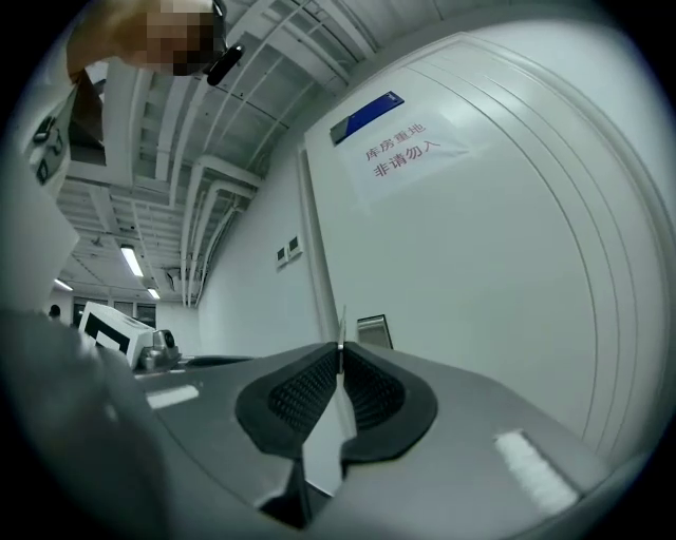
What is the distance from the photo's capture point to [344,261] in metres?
0.407

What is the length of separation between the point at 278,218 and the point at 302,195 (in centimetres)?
22.5

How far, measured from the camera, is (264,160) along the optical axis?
3.481ft

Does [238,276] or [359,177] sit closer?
[359,177]

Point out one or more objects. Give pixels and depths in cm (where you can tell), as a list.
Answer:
- key (342, 326)
- lock plate (375, 330): 32.9 cm
- paper sign (407, 151): 33.8 cm

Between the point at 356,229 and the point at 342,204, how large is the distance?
0.096m

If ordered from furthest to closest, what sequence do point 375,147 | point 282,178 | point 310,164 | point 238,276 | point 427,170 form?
1. point 238,276
2. point 282,178
3. point 310,164
4. point 375,147
5. point 427,170

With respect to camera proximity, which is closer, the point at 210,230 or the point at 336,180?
the point at 336,180

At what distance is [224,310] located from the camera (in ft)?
4.518

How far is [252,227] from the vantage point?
1030 mm

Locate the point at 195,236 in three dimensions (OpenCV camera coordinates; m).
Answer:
(-1.576, -0.315, 1.361)

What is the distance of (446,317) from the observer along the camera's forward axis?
26.2cm

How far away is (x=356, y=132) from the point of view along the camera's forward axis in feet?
1.444

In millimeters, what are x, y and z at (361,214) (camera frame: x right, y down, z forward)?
(53, -131, 395)

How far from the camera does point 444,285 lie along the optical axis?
27.2 centimetres

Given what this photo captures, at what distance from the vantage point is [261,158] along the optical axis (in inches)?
41.43

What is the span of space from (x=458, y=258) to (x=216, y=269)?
2.461 m

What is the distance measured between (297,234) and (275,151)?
904 millimetres
